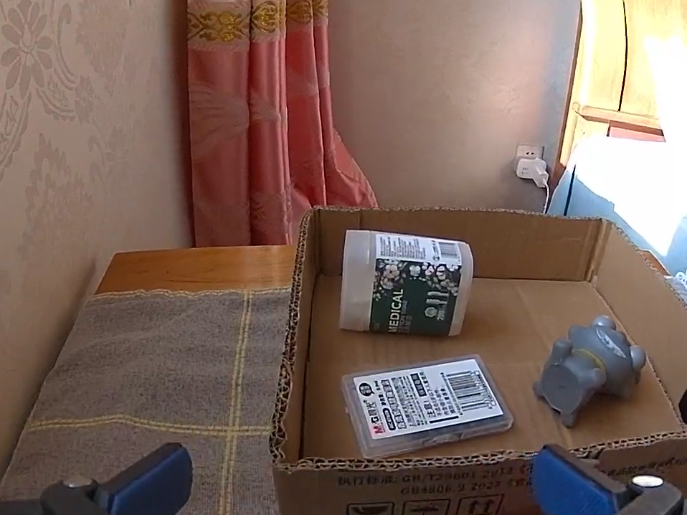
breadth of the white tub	8.1 cm
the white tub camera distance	34.0 cm
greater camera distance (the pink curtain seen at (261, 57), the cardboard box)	the pink curtain
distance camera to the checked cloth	34.4 cm
